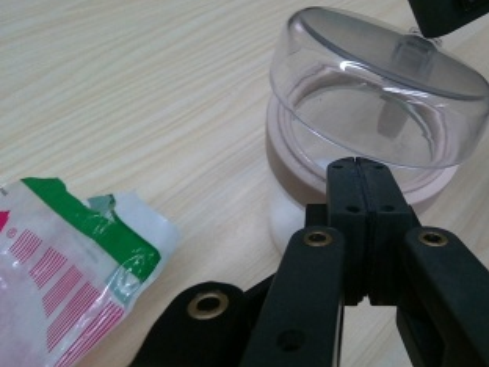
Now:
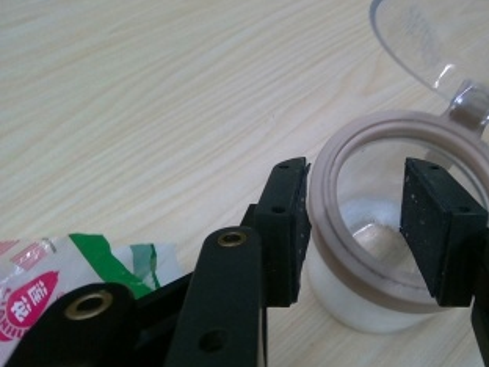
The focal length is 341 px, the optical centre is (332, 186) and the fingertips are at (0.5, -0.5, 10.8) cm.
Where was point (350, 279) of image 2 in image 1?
[307, 193]
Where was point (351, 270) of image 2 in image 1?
[310, 183]
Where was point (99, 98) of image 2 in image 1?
[56, 69]
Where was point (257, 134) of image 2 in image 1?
[220, 105]
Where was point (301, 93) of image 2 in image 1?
[263, 70]
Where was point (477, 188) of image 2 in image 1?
[424, 131]
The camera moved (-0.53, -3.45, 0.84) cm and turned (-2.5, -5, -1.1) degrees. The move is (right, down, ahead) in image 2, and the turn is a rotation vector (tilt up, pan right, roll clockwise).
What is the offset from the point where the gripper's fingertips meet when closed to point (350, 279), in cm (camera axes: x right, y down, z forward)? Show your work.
In image 1: (307, 193)
Lens distortion: small
Corrected for the turn = (307, 193) rotated by (2.5, 5, 1.1) degrees = (337, 178)
Disparity in y = 178 - 279 = -101 px
Pixels from centre = 178 - 186 = -8 px
Depth = (focal length * move down - pixels from centre * move ahead) / disparity = (341 * (-3.45) - (-8) * 0.84) / (-101) = (-1176.45 - (-6.72)) / (-101) = -1169.73 / (-101) = 11.6 cm
Right of the camera = (x - centre x) * depth / focal length = (350 - 332) * 11.6 / 341 = 0.6 cm
Down from the camera = (y - centre y) * depth / focal length = (279 - 186) * 11.6 / 341 = 3.2 cm
Offset = (right, down, depth) - fingertips = (0.6, 3.2, 11.6) - (0.5, -0.5, 10.8) = (0.1, 3.7, 0.8) cm
Between the fingers? no
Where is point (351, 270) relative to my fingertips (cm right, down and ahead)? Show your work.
In image 1: (310, 183)
Lens distortion: small
Corrected for the turn = (310, 183) rotated by (2.5, 5, 1.1) degrees = (340, 168)
Disparity in y = 168 - 270 = -102 px
Pixels from centre = 168 - 186 = -18 px
Depth = (focal length * move down - pixels from centre * move ahead) / disparity = (341 * (-3.45) - (-18) * 0.84) / (-102) = (-1176.45 - (-15.12)) / (-102) = -1161.33 / (-102) = 11.4 cm
Right of the camera = (x - centre x) * depth / focal length = (351 - 332) * 11.4 / 341 = 0.6 cm
Down from the camera = (y - centre y) * depth / focal length = (270 - 186) * 11.4 / 341 = 2.8 cm
Offset = (right, down, depth) - fingertips = (0.6, 2.8, 11.4) - (0.5, -0.5, 10.8) = (0.1, 3.3, 0.6) cm
Between the fingers? no
